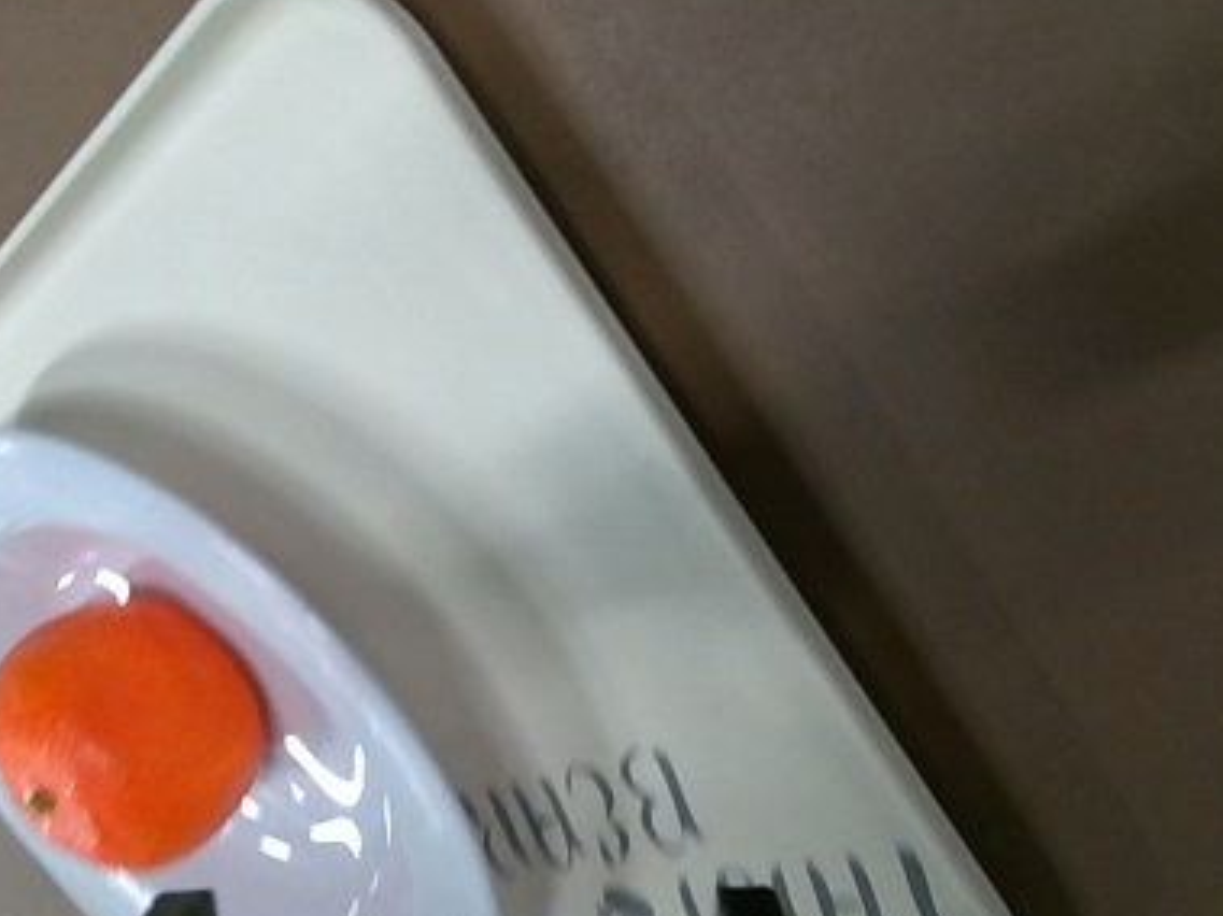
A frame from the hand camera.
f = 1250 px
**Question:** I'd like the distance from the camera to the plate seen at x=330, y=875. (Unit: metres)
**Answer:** It's about 0.376 m away.

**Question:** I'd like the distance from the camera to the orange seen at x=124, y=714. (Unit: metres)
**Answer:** It's about 0.317 m away.

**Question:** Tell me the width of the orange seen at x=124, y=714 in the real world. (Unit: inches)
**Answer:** That'd be about 2.6 in.

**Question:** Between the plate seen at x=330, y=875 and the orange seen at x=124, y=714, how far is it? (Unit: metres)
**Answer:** Just about 0.094 m.

